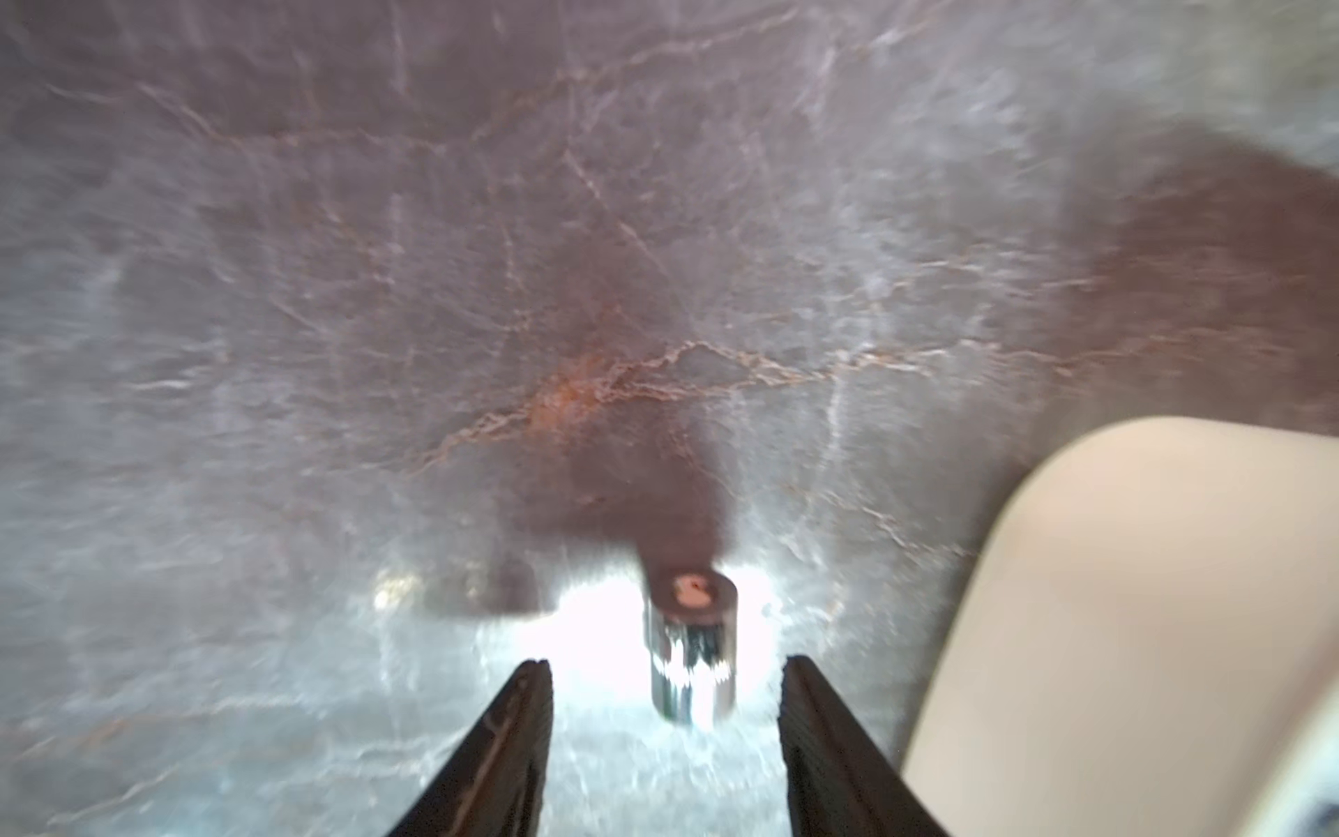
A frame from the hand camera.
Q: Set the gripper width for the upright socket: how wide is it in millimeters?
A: 19 mm
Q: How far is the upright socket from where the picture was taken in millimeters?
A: 96 mm
